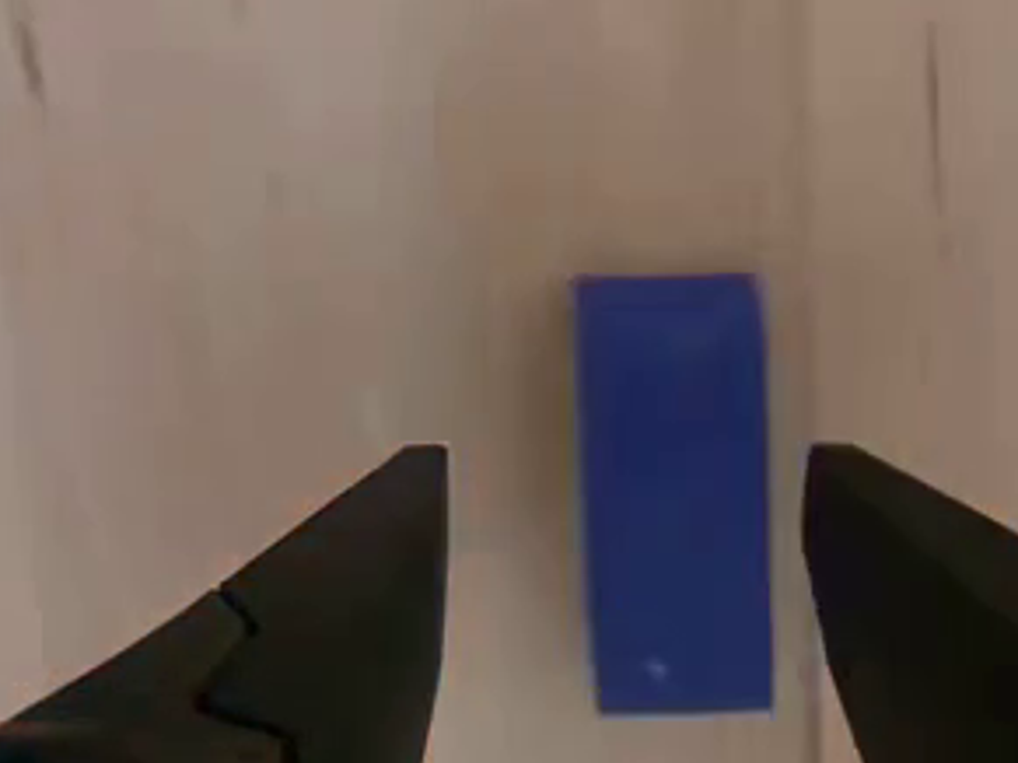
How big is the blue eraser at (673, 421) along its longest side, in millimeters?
About 48 millimeters

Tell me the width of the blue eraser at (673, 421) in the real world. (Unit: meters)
About 0.020 meters

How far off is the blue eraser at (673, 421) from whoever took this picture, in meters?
About 0.124 meters

